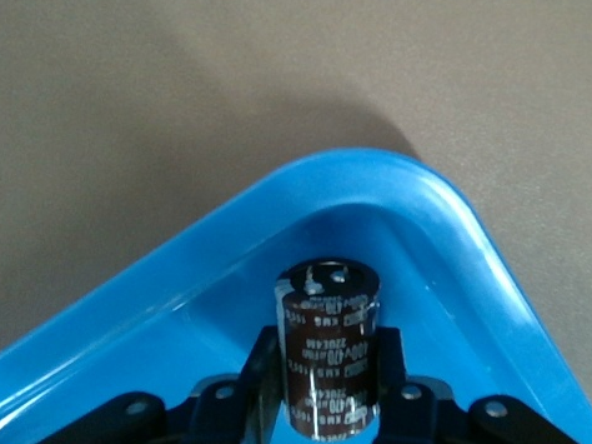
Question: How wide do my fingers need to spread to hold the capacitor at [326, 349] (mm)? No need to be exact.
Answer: 27

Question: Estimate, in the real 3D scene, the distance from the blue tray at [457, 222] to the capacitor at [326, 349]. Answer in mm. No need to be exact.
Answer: 49

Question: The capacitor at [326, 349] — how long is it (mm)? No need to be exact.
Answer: 52

